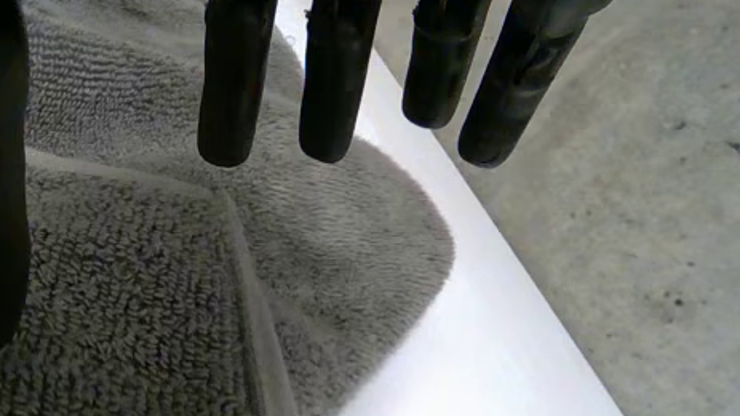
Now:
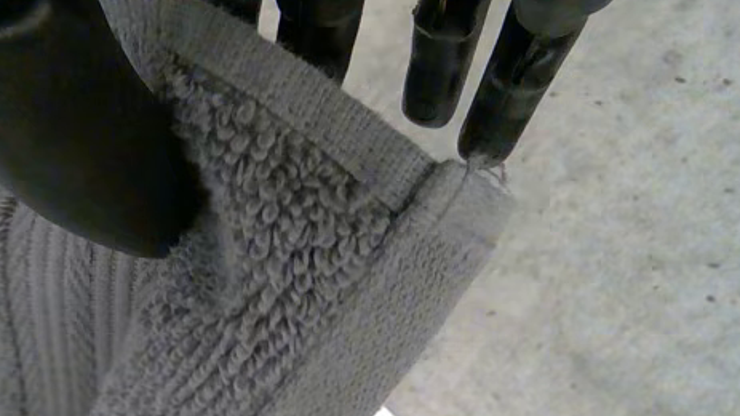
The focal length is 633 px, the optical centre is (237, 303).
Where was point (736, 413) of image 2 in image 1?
out of view
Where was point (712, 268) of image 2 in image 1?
out of view
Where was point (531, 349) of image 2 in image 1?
out of view
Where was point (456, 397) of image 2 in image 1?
[701, 381]
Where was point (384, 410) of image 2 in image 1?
[592, 372]
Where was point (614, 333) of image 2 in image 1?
out of view
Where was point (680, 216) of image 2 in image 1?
out of view
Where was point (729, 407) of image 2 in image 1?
out of view
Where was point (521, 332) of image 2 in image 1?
out of view
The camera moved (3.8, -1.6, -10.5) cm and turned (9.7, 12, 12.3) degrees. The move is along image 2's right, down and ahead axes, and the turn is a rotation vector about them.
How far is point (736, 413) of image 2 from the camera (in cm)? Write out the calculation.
In image 1: out of view, so can't triangulate
Depth by eye ≈ 49.2 cm
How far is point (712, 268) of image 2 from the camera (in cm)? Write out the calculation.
In image 1: out of view, so can't triangulate
Depth by eye ≈ 50.7 cm
